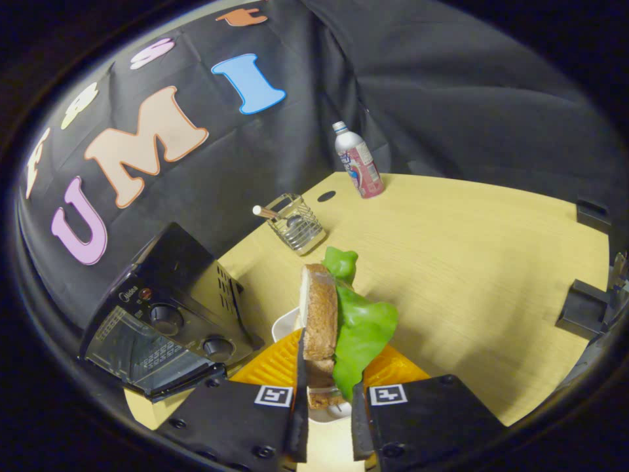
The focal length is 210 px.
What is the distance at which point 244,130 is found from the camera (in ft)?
1.890

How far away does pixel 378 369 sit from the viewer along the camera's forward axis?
7.8cm

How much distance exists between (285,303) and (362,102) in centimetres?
89.3

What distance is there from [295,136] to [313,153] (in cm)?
9.7

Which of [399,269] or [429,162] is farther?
[429,162]

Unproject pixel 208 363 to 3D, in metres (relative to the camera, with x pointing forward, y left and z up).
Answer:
(0.213, 0.149, -0.192)

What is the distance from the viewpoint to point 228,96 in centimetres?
50.0

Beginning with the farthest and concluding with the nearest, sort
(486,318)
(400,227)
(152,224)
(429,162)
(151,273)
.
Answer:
(429,162) → (152,224) → (400,227) → (151,273) → (486,318)

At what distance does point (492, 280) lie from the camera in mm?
172

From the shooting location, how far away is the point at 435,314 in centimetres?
18.5

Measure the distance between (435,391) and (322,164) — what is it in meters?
0.772

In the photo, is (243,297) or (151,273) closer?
(151,273)

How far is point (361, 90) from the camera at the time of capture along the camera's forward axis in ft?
2.169

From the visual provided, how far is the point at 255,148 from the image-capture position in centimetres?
61.5

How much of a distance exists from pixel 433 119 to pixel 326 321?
2.572ft

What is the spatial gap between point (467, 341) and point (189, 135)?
78.9cm

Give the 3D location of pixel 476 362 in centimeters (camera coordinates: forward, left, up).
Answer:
(11.6, -14.2, -13.0)

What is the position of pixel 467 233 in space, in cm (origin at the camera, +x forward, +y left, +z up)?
(24.3, -21.0, 0.6)

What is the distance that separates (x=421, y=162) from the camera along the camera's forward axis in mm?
748

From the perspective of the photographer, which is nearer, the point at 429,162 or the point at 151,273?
the point at 151,273

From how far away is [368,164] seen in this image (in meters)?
0.407

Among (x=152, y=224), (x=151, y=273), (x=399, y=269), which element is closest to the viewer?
(x=151, y=273)

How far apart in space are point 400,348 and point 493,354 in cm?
9.9
